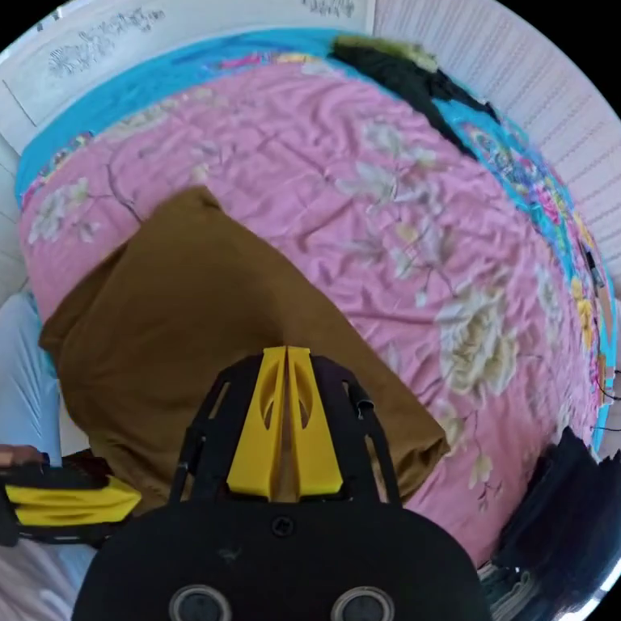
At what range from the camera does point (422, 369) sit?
0.229m

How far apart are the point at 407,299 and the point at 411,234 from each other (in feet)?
0.295

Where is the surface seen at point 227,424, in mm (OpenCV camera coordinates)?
(-28, 39, 67)

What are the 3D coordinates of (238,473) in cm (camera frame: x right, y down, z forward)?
(-2.0, 4.7, 5.2)

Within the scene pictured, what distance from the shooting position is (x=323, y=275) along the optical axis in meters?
0.237

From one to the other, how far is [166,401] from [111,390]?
0.069 meters

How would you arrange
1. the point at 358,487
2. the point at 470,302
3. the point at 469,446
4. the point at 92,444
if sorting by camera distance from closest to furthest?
1. the point at 358,487
2. the point at 92,444
3. the point at 469,446
4. the point at 470,302

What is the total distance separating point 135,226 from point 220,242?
0.400 ft

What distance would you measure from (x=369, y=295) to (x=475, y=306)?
160mm

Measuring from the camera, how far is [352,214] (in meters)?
0.265

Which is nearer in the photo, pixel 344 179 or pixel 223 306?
pixel 223 306

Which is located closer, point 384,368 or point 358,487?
point 358,487

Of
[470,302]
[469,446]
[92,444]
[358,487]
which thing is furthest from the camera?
[470,302]

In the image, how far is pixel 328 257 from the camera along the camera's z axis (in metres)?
0.244

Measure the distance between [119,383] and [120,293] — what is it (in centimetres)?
9.4

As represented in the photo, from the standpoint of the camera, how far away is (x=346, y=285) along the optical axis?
240mm

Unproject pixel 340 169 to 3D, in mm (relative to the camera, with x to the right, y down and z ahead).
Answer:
(44, -192, 283)

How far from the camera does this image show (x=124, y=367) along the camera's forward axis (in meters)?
0.172

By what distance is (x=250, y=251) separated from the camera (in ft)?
0.712

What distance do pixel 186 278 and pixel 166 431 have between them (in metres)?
0.149

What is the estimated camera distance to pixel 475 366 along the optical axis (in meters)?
0.241

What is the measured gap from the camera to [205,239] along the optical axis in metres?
0.210

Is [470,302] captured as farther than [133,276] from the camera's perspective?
Yes
